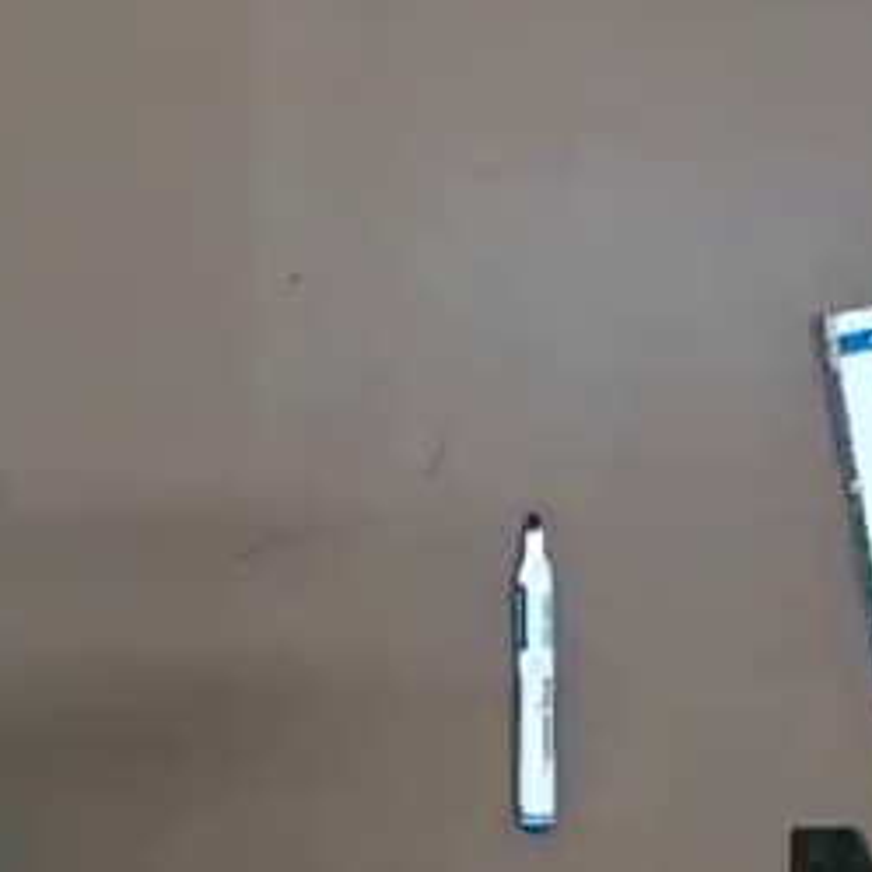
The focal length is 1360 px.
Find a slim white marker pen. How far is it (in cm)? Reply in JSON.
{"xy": [530, 586], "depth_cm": 58.6}
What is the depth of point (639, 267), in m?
0.597
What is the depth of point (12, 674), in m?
0.582
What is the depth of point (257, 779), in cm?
58.5
